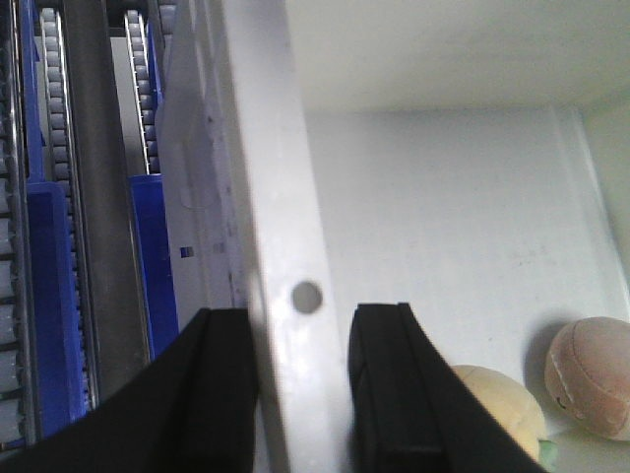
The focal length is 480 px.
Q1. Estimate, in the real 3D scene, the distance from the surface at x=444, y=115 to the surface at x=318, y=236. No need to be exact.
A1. 32 cm

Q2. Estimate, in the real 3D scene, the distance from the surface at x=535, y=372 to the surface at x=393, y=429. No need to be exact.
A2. 34 cm

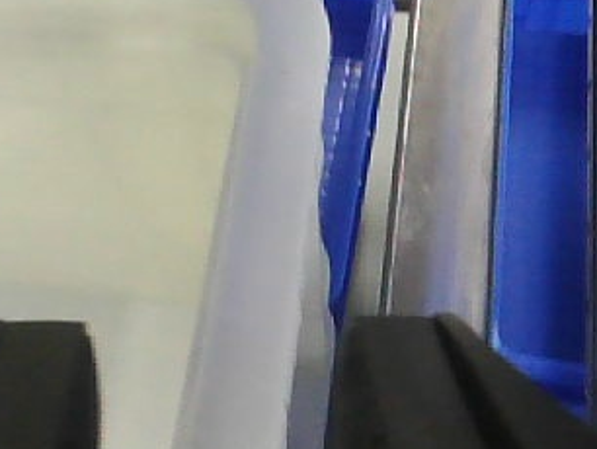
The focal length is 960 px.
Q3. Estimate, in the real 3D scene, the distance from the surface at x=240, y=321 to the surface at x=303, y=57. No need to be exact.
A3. 5 cm

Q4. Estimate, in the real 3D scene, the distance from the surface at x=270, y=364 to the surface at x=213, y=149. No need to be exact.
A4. 9 cm

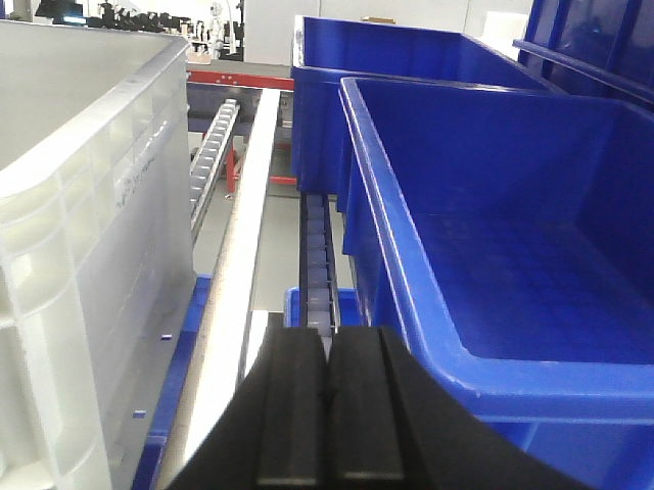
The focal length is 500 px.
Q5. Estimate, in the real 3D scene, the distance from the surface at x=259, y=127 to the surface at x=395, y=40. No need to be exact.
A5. 40 cm

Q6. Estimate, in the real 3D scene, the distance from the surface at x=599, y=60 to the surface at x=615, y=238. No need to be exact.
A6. 25 cm

